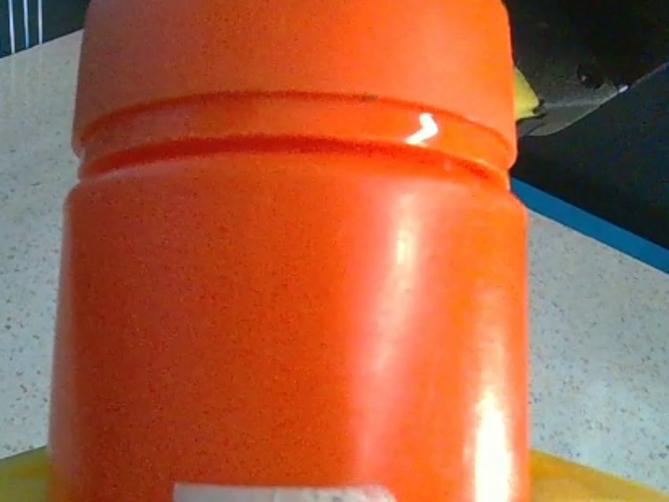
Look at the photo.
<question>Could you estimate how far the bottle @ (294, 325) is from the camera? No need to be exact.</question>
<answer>approx. 5 centimeters</answer>
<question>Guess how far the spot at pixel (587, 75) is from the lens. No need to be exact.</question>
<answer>approx. 13 centimeters</answer>
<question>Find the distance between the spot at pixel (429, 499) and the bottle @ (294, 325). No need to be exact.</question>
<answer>approx. 2 centimeters</answer>
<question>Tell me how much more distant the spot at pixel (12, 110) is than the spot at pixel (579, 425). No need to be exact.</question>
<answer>approx. 8 centimeters</answer>
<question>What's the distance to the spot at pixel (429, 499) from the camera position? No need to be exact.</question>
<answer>approx. 5 centimeters</answer>
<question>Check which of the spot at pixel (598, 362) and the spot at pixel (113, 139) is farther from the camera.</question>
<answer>the spot at pixel (598, 362)</answer>
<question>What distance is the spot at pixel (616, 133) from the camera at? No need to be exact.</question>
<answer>approx. 63 centimeters</answer>
